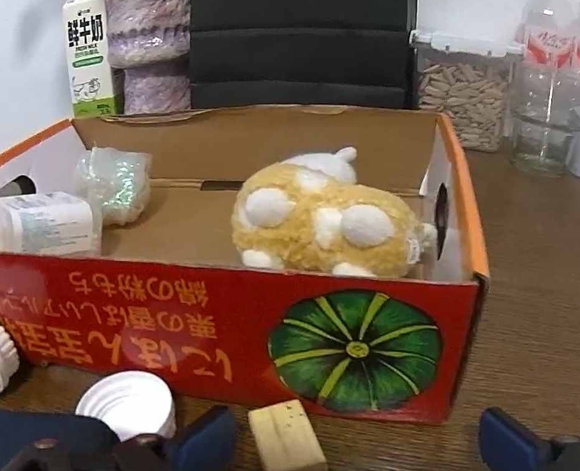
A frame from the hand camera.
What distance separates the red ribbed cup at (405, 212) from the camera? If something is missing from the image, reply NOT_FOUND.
NOT_FOUND
the depth at the yellow plush toy at (322, 222)? If something is missing from the image, reply NOT_FOUND.
22.8 cm
Need depth of the red cardboard box at (172, 315) from the camera. If something is missing from the image, reply NOT_FOUND.
15.9 cm
Tell me the distance between the camera and the small cork block. If something is missing from the image, reply NOT_FOUND.
15.0 cm
Please tell me the depth of point (424, 327) as seen from the camera.
13.8 cm
What is the depth value of the white cap at (128, 406)? If something is missing from the image, reply NOT_FOUND.
16.3 cm
Work out how far point (532, 395) is from the camera's viewpoint.
17.3 cm
